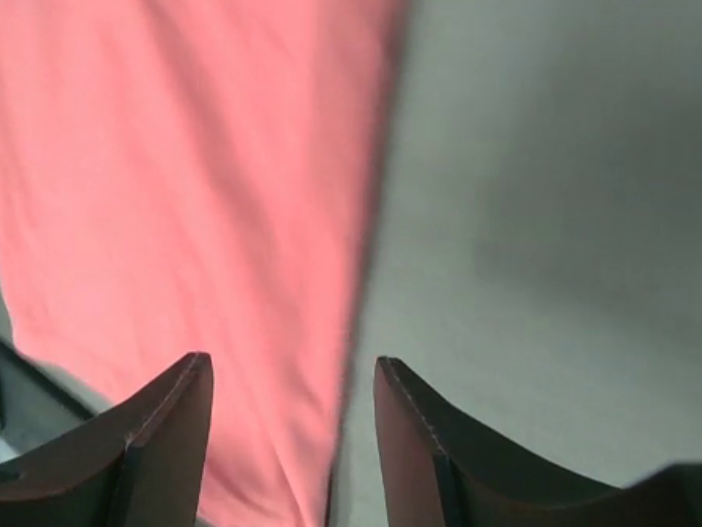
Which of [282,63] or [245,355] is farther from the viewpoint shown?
[245,355]

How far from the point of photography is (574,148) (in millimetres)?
148

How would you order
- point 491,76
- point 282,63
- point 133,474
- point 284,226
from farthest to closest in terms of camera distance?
point 284,226, point 282,63, point 491,76, point 133,474

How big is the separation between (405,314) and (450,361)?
0.066 feet

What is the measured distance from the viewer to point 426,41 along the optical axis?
6.27 inches

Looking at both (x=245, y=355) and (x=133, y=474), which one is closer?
(x=133, y=474)

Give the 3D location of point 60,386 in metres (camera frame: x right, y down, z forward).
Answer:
(-0.188, 0.079, 0.379)

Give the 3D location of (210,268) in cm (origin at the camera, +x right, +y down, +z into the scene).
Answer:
(-5.6, 0.2, 24.0)

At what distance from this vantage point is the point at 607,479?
0.572 feet

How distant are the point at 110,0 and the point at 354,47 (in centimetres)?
10.9

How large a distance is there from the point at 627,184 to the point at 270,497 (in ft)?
0.618

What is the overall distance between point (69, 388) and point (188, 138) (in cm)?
22.5

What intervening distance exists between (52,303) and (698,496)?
34.2 centimetres

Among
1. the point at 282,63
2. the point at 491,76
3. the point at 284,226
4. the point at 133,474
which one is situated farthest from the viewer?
the point at 284,226

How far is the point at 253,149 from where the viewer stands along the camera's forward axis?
205mm

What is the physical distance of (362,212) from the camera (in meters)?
0.187

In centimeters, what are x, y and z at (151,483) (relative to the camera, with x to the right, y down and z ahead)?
(-2.9, 3.2, 8.5)

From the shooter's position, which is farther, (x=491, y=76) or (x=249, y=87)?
(x=249, y=87)

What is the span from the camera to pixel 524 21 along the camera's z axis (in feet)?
0.475

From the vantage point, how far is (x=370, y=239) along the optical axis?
19.2 centimetres

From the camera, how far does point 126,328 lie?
29.5 centimetres

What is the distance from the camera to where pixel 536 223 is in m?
0.160

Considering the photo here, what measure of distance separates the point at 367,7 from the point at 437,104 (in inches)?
1.22
